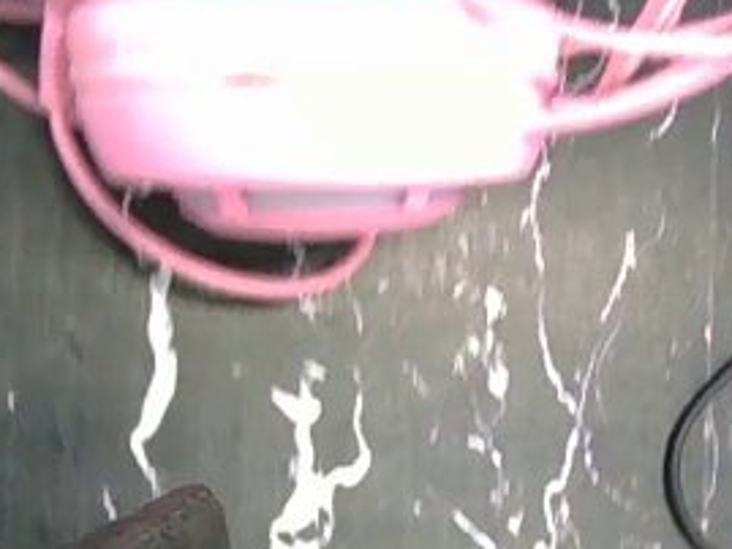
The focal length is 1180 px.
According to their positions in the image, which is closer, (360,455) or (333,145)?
(333,145)

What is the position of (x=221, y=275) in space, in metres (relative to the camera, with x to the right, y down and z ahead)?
(-0.034, 0.001, 0.302)

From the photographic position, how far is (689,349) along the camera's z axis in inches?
13.86

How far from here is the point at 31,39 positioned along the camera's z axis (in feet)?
1.070

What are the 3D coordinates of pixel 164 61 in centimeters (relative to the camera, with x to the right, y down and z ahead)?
(-3.6, -3.9, 23.4)

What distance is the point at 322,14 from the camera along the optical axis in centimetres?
22.9

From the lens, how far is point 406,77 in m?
0.231

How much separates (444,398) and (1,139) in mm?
133

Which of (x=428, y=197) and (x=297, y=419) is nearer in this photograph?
(x=428, y=197)

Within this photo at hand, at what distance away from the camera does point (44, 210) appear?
32.4 centimetres

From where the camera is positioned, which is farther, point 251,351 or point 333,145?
point 251,351

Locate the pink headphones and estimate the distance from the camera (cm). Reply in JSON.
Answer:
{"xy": [281, 88], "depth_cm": 22.9}

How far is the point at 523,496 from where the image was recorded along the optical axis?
0.340 metres

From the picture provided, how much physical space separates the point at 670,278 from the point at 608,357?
0.032m

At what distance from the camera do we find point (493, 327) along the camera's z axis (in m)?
0.342

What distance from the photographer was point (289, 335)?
332 mm

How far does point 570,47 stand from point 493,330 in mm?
117

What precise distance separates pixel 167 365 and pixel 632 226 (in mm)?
140
